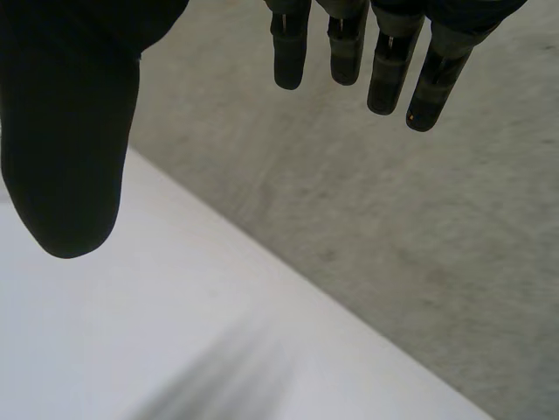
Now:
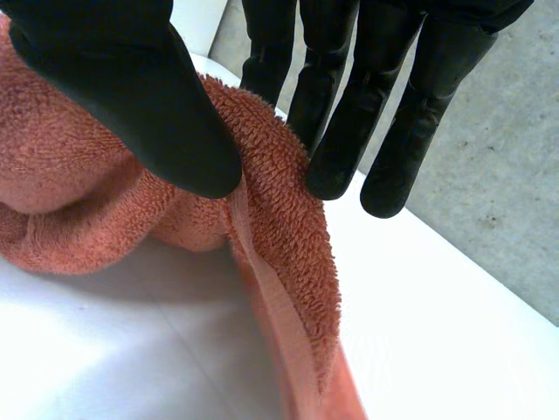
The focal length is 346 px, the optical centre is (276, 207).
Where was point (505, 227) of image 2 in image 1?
[340, 259]
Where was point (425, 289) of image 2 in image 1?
[269, 326]
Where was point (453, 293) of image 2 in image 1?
[295, 324]
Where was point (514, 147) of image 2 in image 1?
[339, 194]
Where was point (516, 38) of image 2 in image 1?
[331, 109]
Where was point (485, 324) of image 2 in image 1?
[320, 347]
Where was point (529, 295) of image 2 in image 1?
[362, 312]
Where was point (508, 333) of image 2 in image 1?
[339, 351]
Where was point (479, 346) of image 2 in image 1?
[311, 368]
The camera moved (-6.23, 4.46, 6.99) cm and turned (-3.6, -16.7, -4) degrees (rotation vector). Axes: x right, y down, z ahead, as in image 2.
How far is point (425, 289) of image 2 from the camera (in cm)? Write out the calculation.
Match in image 1: (269, 326)
Lens distortion: small
With the camera's turn undone = (269, 326) rotated by (3.6, 16.7, 4) degrees = (363, 308)
Parallax in x = 363 − 425 = -62 px
Pixels from centre = 363 − 276 = 87 px
Depth = (focal length × move right − pixels from centre × move ahead) / parallax = (346 × (-6.23) − 87 × 6.99) / (-62) = (-2155.58 − 608.13) / (-62) = -2763.71 / (-62) = 44.6 cm
